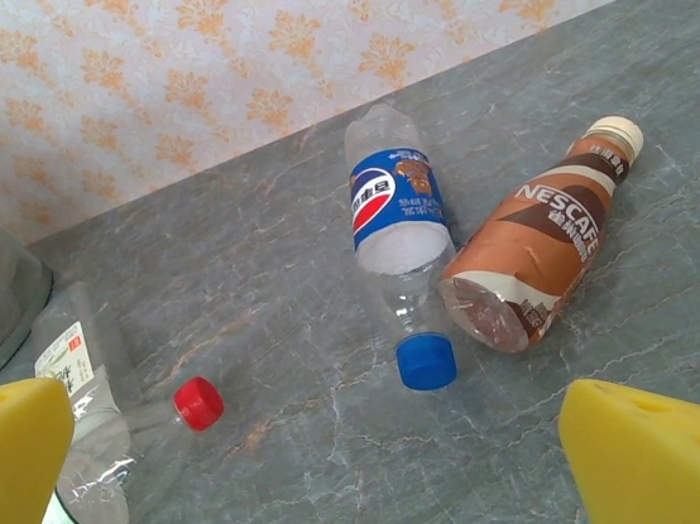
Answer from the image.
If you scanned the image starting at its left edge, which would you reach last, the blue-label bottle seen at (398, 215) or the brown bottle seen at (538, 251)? The brown bottle.
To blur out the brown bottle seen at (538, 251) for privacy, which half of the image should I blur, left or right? Right.
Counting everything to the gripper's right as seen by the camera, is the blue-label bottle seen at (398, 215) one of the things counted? Yes.
